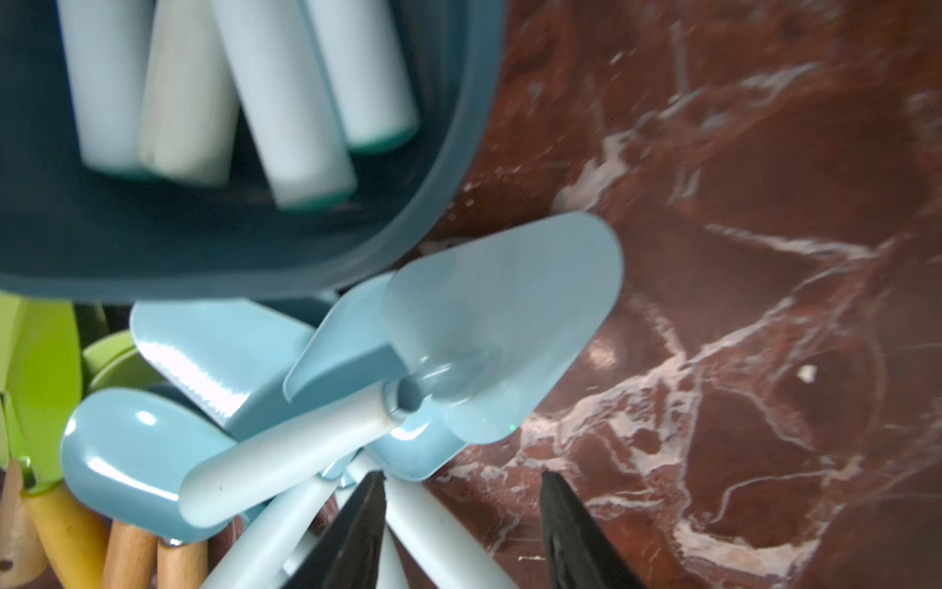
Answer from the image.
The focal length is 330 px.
**distance left right from fingers to the loose blue shovels seen at (489, 327), in cm?**
0.8 cm right

**Suppose you drive the end effector forward by 1.4 cm. Would you still come up short of the loose blue shovels seen at (489, 327)? Yes or no?**
yes

**In the wrist camera, up or down from the end effector centerline, how far is the loose blue shovels seen at (489, 327), in cm?**
2.8 cm up

